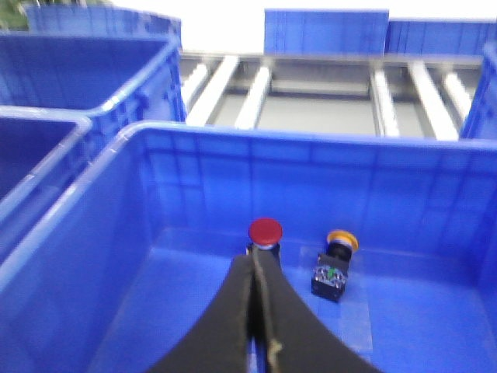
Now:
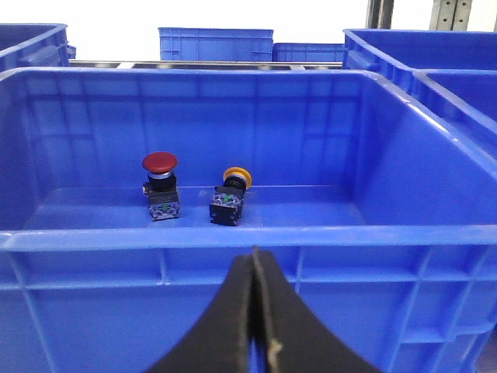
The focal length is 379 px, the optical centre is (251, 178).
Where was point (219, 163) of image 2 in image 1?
[323, 222]
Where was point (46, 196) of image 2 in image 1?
[157, 236]
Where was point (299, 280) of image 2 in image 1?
out of view
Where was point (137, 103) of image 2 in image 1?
[246, 162]
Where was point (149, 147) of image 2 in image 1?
[254, 201]
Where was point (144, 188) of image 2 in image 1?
[248, 251]
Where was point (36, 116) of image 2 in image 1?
[152, 166]
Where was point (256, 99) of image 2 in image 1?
[375, 167]
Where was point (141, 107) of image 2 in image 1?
[250, 166]
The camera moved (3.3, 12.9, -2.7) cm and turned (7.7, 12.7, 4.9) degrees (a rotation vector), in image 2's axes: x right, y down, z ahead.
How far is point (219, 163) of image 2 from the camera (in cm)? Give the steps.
Match in image 1: (323, 222)
Lens distortion: small
Corrected for the turn = (323, 222) rotated by (-7.7, -12.7, -4.9) degrees = (245, 271)
Parallax in y = 271 - 163 = 108 px
Pixels from centre = 271 - 178 = 93 px
Depth = (focal length · move down - pixels from centre · move ahead) / parallax = (379 · 12.9 - 93 · (-2.7)) / 108 = (4889.1 - (-251.1)) / 108 = 5140.2 / 108 = 47.6 cm
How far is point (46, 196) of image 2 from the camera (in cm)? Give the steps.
Match in image 1: (157, 236)
Lens distortion: small
Corrected for the turn = (157, 236) rotated by (-7.7, -12.7, -4.9) degrees = (64, 310)
Parallax in y = 310 - 196 = 114 px
Pixels from centre = 310 - 178 = 132 px
Depth = (focal length · move down - pixels from centre · move ahead) / parallax = (379 · 12.9 - 132 · (-2.7)) / 114 = (4889.1 - (-356.4)) / 114 = 5245.5 / 114 = 46.0 cm
